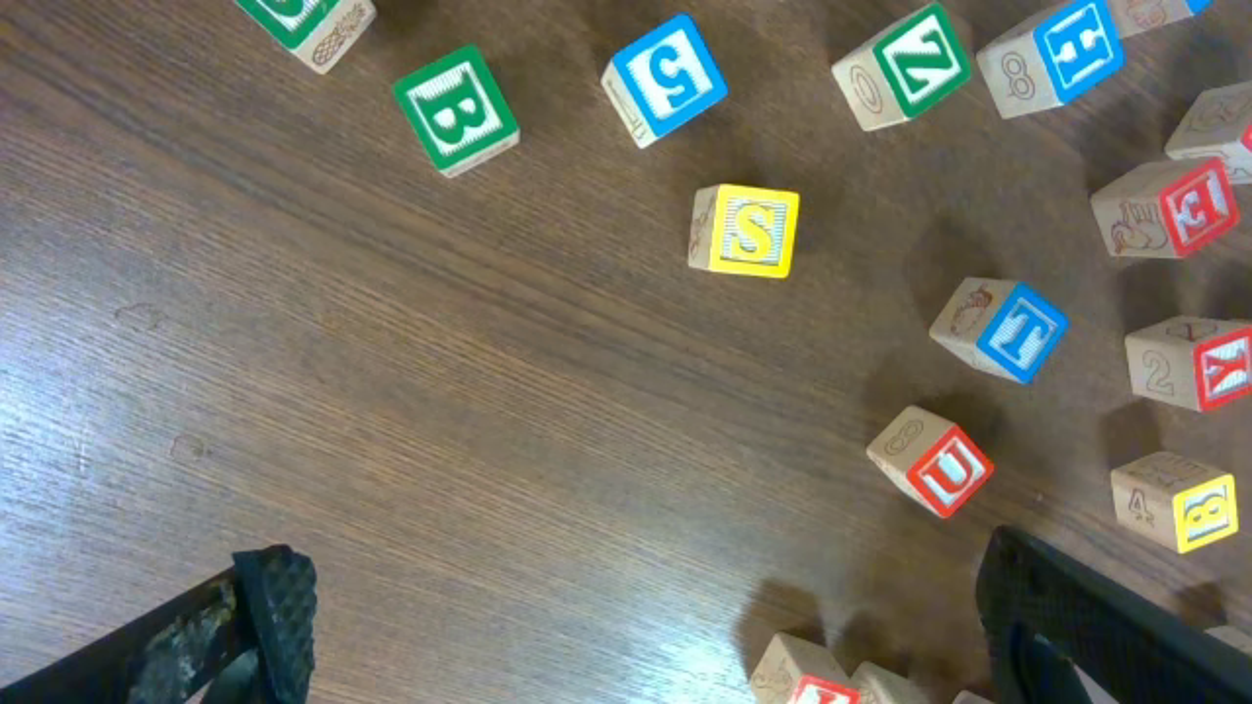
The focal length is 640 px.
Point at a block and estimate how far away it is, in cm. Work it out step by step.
Position in the image: (662, 81)
Edges: (639, 40), (688, 120)
Apparent size = sqrt((688 - 639)^2 + (120 - 40)^2) = 94 px
True size: about 3.0 cm
Depth = focal length * true size / apparent size = 640 * 3.0 / 94 = 20.4 cm
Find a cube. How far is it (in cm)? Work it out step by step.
Position in the image: (1176, 507)
Edges: (1171, 455), (1179, 553)
Apparent size = sqrt((1179 - 1171)^2 + (553 - 455)^2) = 98 px
True size: about 4.4 cm
Depth = focal length * true size / apparent size = 640 * 4.4 / 98 = 28.7 cm
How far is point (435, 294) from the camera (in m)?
0.242
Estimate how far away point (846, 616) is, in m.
0.297
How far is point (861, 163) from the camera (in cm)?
25.8
